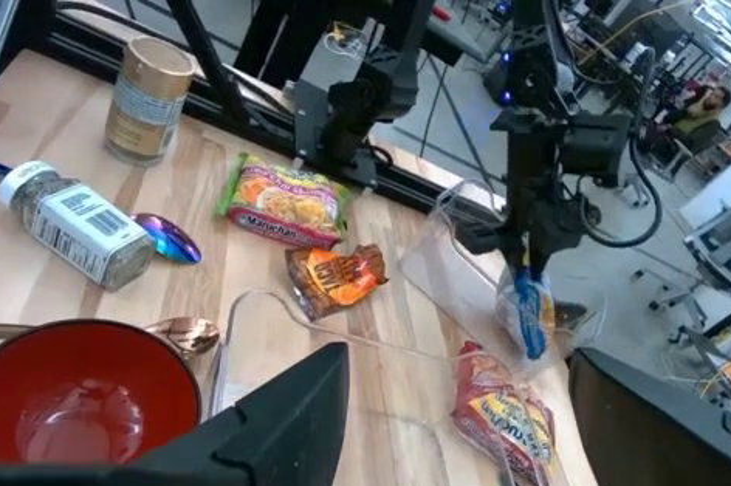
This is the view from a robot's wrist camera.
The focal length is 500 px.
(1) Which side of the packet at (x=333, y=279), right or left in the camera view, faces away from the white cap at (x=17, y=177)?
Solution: Right.
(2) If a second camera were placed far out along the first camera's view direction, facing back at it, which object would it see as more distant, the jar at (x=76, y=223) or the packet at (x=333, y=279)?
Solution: The jar.
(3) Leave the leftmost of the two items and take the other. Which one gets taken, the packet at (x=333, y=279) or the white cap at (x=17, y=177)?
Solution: The packet.
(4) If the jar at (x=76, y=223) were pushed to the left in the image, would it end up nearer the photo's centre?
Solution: No.
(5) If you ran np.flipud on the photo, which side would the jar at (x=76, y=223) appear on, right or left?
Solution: Left.
